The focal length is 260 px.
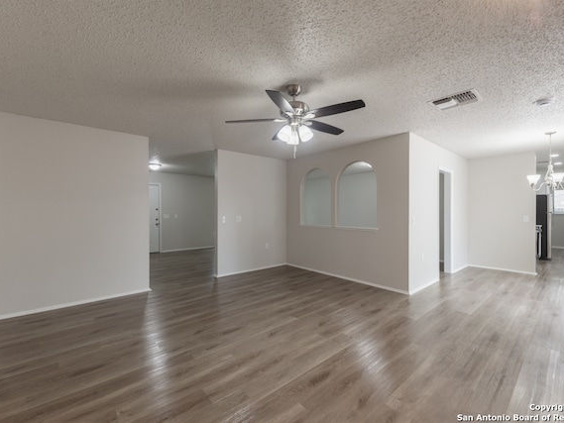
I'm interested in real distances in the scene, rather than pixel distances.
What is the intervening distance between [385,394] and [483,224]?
5.46 m

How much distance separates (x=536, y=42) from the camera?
1792mm

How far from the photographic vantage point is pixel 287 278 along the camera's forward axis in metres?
4.99

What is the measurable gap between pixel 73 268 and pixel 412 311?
4561 mm

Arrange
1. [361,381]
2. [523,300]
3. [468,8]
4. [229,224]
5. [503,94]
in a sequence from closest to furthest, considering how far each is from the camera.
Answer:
[468,8], [361,381], [503,94], [523,300], [229,224]

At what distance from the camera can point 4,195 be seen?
10.4 feet

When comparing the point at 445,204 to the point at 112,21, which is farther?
the point at 445,204

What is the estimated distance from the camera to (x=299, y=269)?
18.8 ft

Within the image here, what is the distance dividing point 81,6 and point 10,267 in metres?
3.30

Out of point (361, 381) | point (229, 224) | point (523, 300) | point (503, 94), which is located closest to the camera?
point (361, 381)

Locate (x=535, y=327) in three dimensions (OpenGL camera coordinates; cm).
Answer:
(280, -128, -290)

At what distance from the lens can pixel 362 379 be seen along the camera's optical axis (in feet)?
6.63

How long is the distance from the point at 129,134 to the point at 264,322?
11.2 feet

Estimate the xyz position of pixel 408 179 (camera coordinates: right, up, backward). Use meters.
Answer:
(1.95, 0.48, -4.02)

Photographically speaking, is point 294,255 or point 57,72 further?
point 294,255

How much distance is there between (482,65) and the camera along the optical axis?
2.10 meters

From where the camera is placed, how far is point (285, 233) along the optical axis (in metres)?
6.33

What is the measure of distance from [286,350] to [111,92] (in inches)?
121

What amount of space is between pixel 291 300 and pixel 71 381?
2499mm

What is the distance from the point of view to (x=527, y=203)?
5.20 metres

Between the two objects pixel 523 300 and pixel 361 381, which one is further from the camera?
pixel 523 300

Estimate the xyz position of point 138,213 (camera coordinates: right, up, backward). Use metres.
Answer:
(-2.27, -0.03, -4.14)

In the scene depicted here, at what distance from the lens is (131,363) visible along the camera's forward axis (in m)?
2.24
